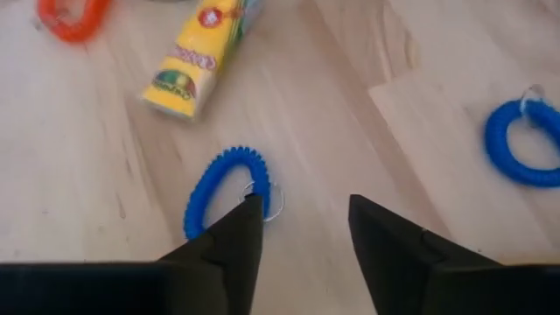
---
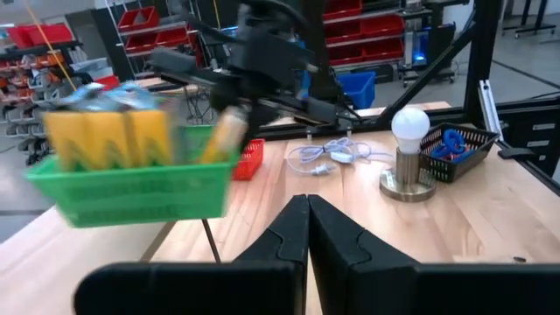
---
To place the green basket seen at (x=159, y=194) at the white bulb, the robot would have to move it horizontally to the right in the image.
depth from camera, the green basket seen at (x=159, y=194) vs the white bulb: closer
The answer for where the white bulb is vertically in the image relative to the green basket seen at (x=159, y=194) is up.
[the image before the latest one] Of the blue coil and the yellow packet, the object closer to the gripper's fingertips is the blue coil.
